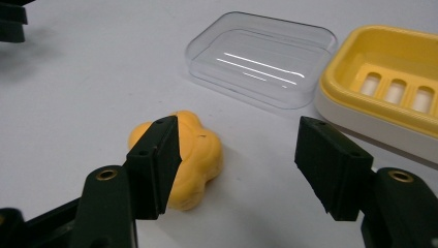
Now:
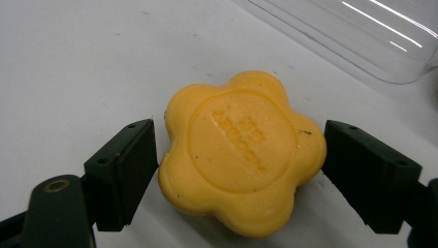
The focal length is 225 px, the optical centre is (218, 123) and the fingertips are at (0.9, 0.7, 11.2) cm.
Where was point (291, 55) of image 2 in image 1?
[221, 103]
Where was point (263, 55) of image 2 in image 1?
[203, 106]
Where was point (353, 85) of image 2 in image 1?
[261, 114]
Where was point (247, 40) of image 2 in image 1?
[192, 99]
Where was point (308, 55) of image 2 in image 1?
[231, 101]
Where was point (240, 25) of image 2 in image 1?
[188, 91]
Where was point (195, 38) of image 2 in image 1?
[160, 103]
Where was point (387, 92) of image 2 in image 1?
[286, 115]
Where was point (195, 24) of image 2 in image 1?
[160, 94]
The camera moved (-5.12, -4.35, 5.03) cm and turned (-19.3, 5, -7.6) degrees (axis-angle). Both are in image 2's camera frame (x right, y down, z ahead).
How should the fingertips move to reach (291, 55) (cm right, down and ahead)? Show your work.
Same point in image 1: (221, 103)
Lens distortion: small
With the camera's turn undone = (221, 103) rotated by (19.3, -5, 7.6) degrees = (209, 20)
Disparity in x = 209 - 291 = -82 px
Pixels from centre = 209 - 218 = -9 px
Depth = (focal length * move right - pixels from centre * move ahead) / disparity = (225 * (-5.12) - (-9) * 5.03) / (-82) = (-1152 - (-45.27)) / (-82) = -1106.73 / (-82) = 13.5 cm
Right of the camera = (x - centre x) * depth / focal length = (291 - 218) * 13.5 / 225 = 4.4 cm
Down from the camera = (y - centre y) * depth / focal length = (55 - 123) * 13.5 / 225 = -4.1 cm
Offset = (right, down, depth) - fingertips = (4.4, -4.1, 13.5) - (0.9, 0.7, 11.2) = (3.5, -4.8, 2.3) cm
Would closing now pinch that exact spot? no
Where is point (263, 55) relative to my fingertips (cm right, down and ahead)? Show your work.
Same point in image 1: (203, 106)
Lens distortion: small
With the camera's turn undone = (203, 106) rotated by (19.3, -5, 7.6) degrees = (189, 21)
Disparity in x = 189 - 263 = -74 px
Pixels from centre = 189 - 218 = -29 px
Depth = (focal length * move right - pixels from centre * move ahead) / disparity = (225 * (-5.12) - (-29) * 5.03) / (-74) = (-1152 - (-145.87)) / (-74) = -1006.13 / (-74) = 13.6 cm
Right of the camera = (x - centre x) * depth / focal length = (263 - 218) * 13.6 / 225 = 2.7 cm
Down from the camera = (y - centre y) * depth / focal length = (55 - 123) * 13.6 / 225 = -4.1 cm
Offset = (right, down, depth) - fingertips = (2.7, -4.1, 13.6) - (0.9, 0.7, 11.2) = (1.8, -4.8, 2.4) cm
Would closing now pinch that exact spot? no
